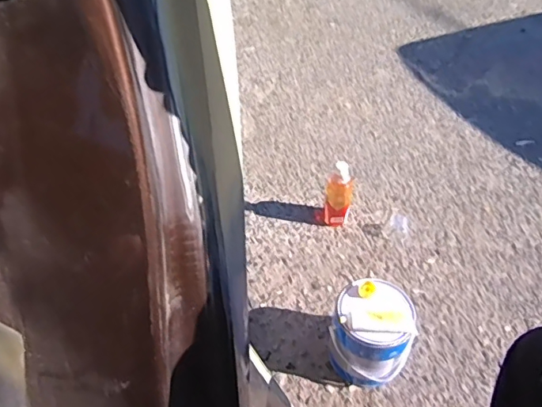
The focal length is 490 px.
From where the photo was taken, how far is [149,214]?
0.275 metres

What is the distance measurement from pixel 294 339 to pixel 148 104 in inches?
35.69

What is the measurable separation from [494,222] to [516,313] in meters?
0.308

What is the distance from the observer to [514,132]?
1.697m

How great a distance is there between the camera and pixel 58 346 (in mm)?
293

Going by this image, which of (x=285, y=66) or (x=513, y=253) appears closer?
(x=513, y=253)

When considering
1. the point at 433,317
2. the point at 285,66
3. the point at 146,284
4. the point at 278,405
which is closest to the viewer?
the point at 146,284

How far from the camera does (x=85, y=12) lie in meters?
0.236

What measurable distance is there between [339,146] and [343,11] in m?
1.134

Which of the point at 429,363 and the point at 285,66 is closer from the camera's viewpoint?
the point at 429,363

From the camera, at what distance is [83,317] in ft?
0.950

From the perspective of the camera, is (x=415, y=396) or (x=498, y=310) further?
(x=498, y=310)

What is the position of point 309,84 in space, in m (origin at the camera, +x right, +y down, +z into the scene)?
(0.149, -0.457, 1.897)

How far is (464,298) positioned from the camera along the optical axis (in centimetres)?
117.3

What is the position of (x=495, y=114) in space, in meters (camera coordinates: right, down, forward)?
(0.801, -0.317, 1.758)

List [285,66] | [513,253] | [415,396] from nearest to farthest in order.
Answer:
[415,396], [513,253], [285,66]

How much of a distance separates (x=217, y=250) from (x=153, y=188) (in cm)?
6.4

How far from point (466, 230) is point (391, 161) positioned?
333 millimetres

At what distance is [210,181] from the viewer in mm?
312

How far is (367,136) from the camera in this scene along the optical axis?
1.654 meters

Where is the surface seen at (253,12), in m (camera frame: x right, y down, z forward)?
(-0.085, -0.931, 2.413)

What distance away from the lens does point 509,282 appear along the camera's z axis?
121.0 cm

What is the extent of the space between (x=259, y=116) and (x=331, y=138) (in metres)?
0.280
